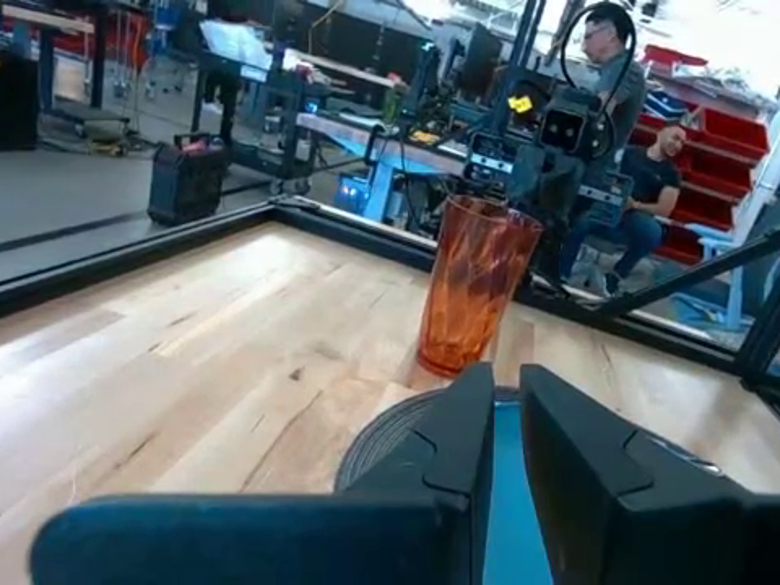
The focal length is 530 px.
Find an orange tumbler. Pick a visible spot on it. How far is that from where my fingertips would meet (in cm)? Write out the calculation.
Where the fingertips would meet: pixel (509, 389), depth ~ 11.0 cm
Orange tumbler: pixel (491, 234), depth ~ 46.8 cm
Forward = object depth - fingertip depth = 46.8 - 11.0 = 35.8 cm
Right of the fingertips ~ 1.7 cm
Down from the fingertips ~ -7.5 cm
Straight-line distance = sqrt(forward**2 + right**2 + down**2) = sqrt(35.8**2 + 1.7**2 + (-7.5)**2) = 36.6 cm
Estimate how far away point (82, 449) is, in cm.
30.1
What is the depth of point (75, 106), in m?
3.793
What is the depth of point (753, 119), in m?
4.132
